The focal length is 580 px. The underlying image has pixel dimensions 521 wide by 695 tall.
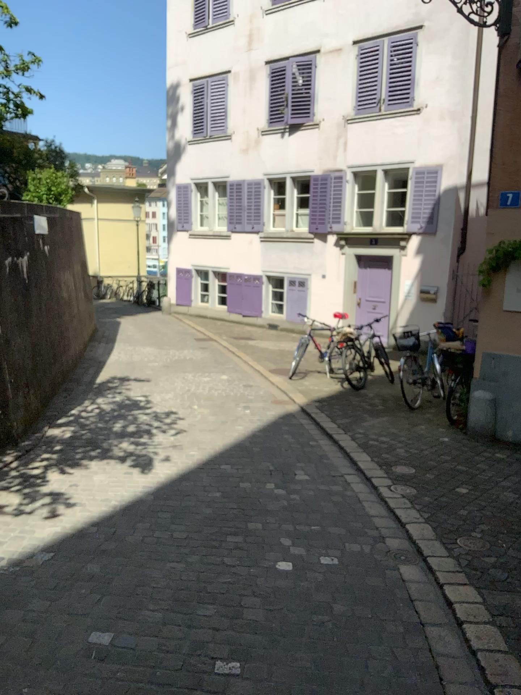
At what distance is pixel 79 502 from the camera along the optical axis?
156 inches

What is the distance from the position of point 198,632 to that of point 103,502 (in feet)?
5.59

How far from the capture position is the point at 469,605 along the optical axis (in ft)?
9.26

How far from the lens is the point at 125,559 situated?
3139mm

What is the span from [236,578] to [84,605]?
76cm

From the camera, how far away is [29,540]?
3.33 m

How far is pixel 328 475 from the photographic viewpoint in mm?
4820

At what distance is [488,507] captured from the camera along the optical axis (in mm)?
4145

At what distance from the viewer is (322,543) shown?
11.5ft

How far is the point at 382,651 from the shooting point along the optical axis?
8.09 feet

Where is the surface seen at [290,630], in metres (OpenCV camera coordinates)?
(0.13, 1.26, 2.57)

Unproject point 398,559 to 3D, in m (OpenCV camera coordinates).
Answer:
(0.79, 1.23, 3.33)

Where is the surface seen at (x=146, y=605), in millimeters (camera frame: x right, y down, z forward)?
(-533, 1204, 2691)

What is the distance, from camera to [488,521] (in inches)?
154
